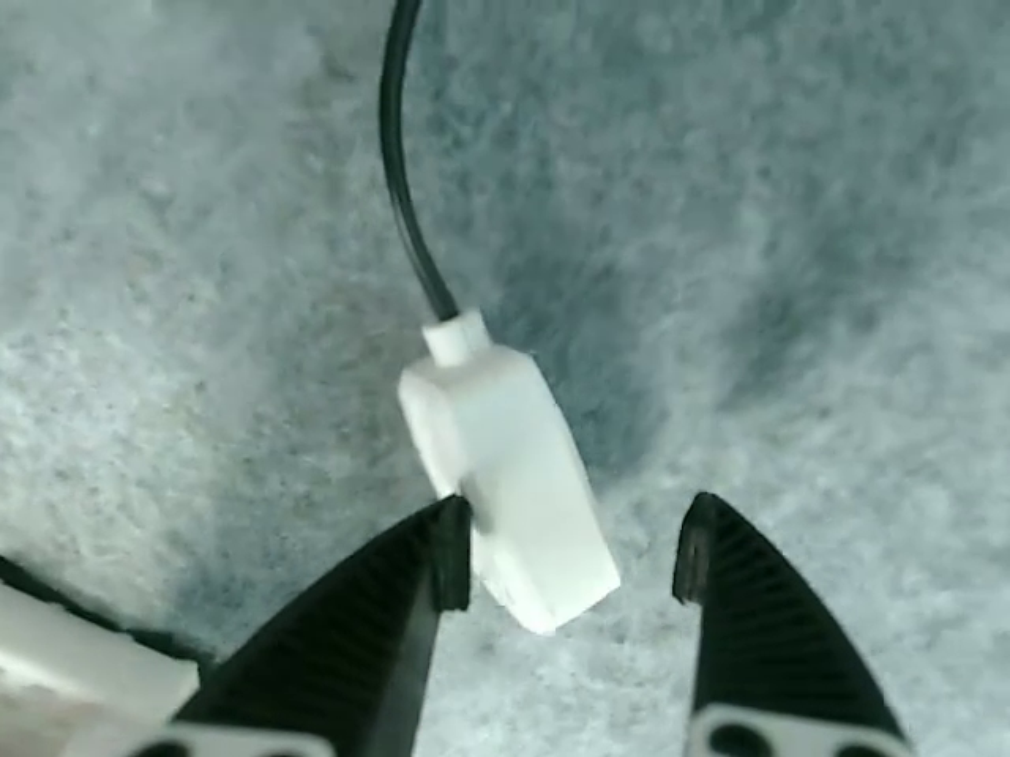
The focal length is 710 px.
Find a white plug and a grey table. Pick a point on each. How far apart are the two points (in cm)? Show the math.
White plug: pixel (505, 472), depth ≈ 11.4 cm
Grey table: pixel (821, 238), depth ≈ 12.7 cm
Gap across the image ≈ 6.9 cm
Depth gap = 12.7 - 11.4 = 1.3 cm
Straight-line distance = √(gap across the image² + depth gap²) = √(6.9² + 1.3²) = 7.0 cm
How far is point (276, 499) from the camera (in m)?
0.148
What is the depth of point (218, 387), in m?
0.138
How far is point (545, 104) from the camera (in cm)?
11.7
